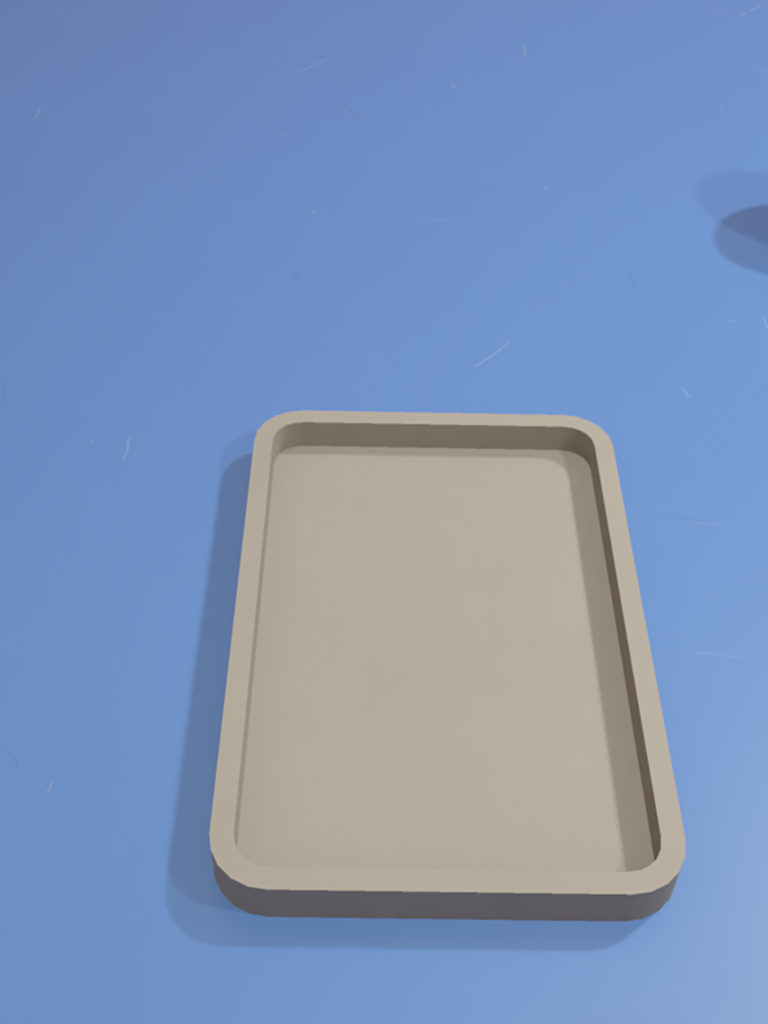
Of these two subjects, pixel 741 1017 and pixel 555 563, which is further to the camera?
pixel 555 563

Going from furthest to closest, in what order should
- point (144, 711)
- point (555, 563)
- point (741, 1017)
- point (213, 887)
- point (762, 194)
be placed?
point (762, 194), point (555, 563), point (144, 711), point (213, 887), point (741, 1017)

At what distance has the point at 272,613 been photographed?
0.411 meters

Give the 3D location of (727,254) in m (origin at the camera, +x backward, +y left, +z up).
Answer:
(-0.569, -0.151, 0.114)

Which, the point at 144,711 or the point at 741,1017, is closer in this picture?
the point at 741,1017

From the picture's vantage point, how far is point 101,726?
38.2 cm

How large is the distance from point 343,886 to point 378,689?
73 mm

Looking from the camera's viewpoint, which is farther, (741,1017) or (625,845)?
(625,845)

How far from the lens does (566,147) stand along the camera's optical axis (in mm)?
634

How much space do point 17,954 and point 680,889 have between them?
175 mm

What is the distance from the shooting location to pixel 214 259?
55.8 centimetres

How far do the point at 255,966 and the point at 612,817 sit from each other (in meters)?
0.106

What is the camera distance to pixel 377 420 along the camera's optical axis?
462 mm

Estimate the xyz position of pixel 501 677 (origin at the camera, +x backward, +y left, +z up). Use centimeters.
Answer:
(-39.4, -3.6, -5.1)

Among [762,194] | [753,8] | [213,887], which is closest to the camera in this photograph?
[213,887]

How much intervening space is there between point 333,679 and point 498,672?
0.051 m

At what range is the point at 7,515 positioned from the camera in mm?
444

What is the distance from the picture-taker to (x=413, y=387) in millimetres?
498

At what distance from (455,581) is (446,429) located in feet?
0.217

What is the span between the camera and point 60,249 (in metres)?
0.561

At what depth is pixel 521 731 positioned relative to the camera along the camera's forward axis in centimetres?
38.0

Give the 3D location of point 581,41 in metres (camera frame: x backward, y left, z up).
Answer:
(-0.719, -0.110, 0.262)

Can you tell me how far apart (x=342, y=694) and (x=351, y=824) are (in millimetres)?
45
